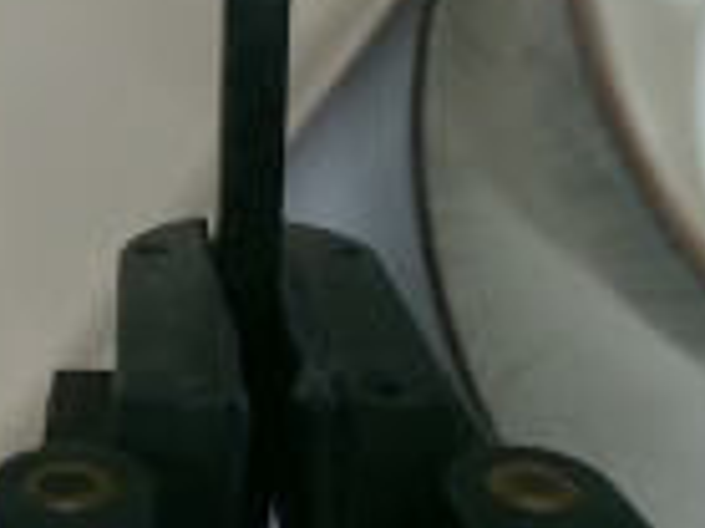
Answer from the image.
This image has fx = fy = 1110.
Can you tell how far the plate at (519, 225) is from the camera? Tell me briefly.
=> About 15.6 cm.
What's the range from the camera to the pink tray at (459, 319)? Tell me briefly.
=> I don't see the pink tray anywhere in the frame.
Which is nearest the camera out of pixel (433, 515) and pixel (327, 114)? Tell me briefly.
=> Pixel (433, 515), by the look of it.
